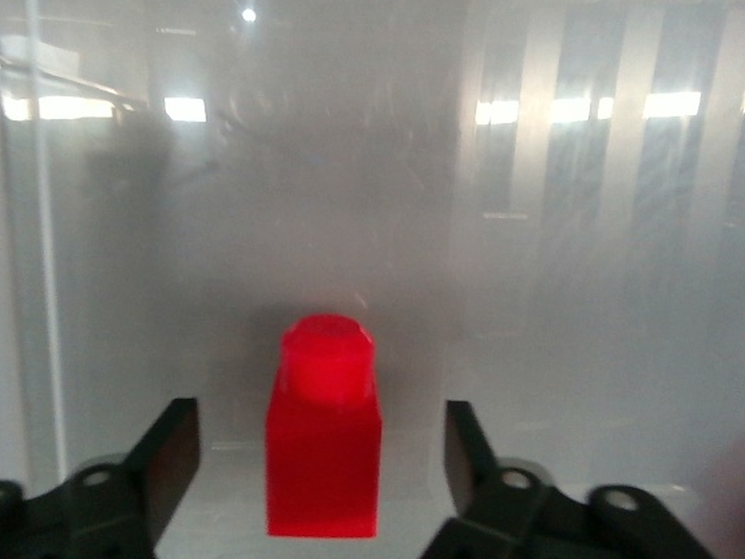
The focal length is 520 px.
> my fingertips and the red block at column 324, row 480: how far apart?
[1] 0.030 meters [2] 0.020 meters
1
